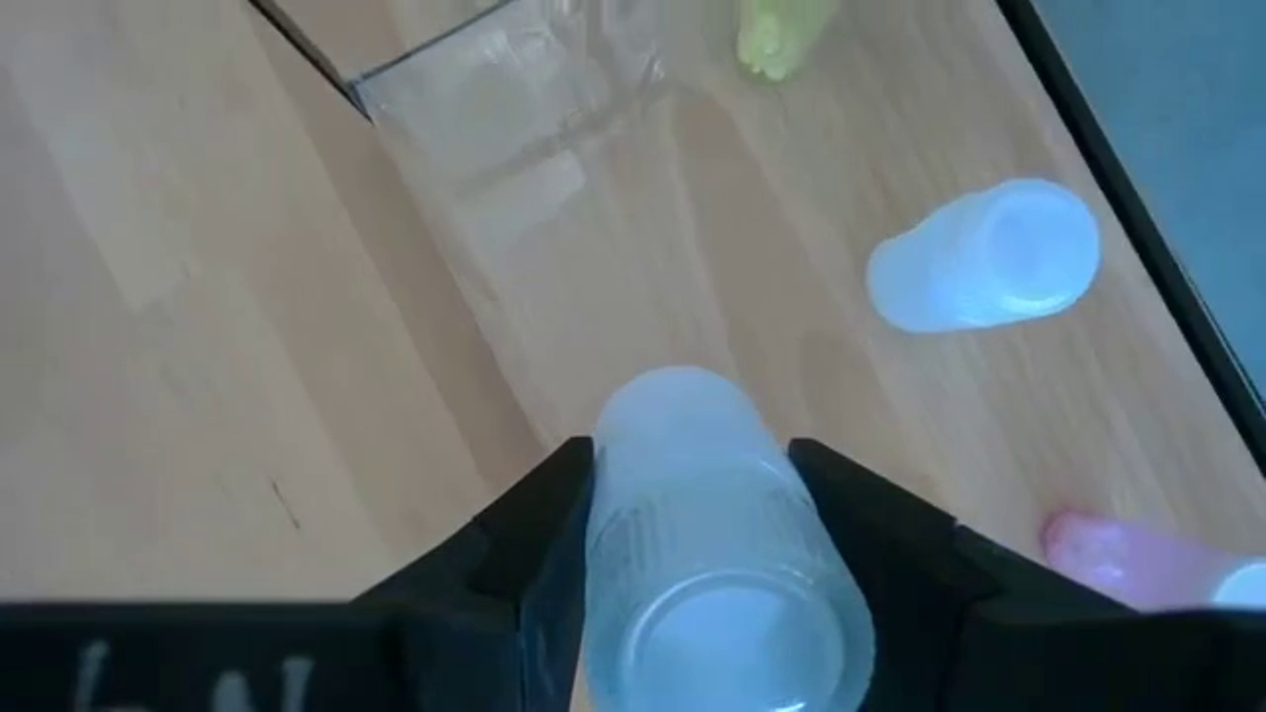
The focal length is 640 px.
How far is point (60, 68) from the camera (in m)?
0.25
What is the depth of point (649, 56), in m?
0.20
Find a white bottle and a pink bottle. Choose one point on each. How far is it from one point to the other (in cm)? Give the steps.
White bottle: at (984, 258), depth ≈ 14.4 cm
Pink bottle: at (1128, 558), depth ≈ 16.4 cm
Offset across the image ≈ 9.0 cm
Depth offset = 16.4 - 14.4 = 2.0 cm
Total distance = √(offset across the image² + depth offset²) = √(9.0² + 2.0²) = 9.2 cm
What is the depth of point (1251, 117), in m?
0.26
